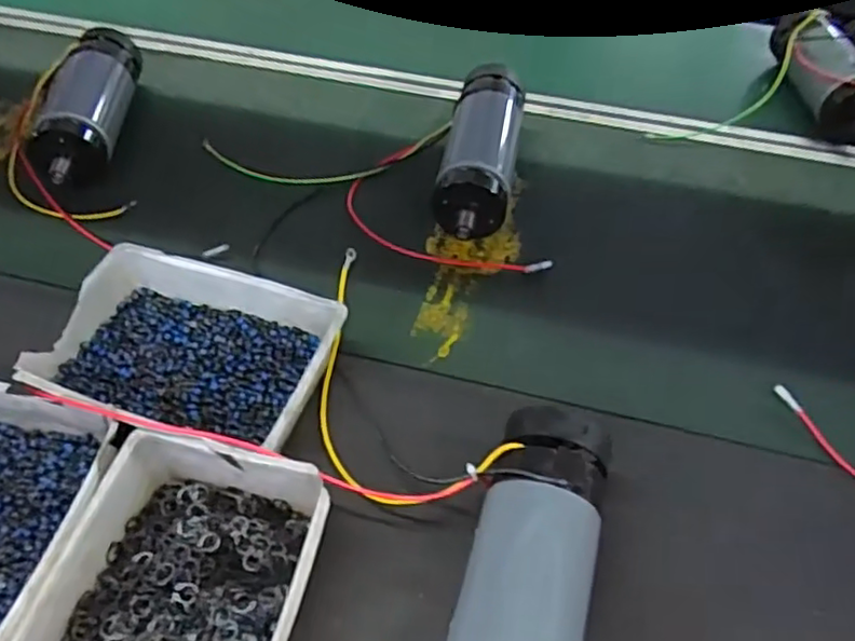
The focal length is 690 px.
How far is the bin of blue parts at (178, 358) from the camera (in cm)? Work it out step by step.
Edges: (21, 354), (293, 428)
Physical size ≈ 21.5 cm
Apparent size = sqrt((293 - 21)^2 + (428 - 354)^2) = 282 px
Distance = focal length * physical size / apparent size = 690 * 21.5 / 282 = 52.6 cm
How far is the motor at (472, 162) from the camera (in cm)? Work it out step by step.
Edges: (505, 65), (459, 239)
Physical size ≈ 18.4 cm
Apparent size = sqrt((505 - 459)^2 + (239 - 65)^2) = 180 px
Distance = focal length * physical size / apparent size = 690 * 18.4 / 180 = 70.5 cm
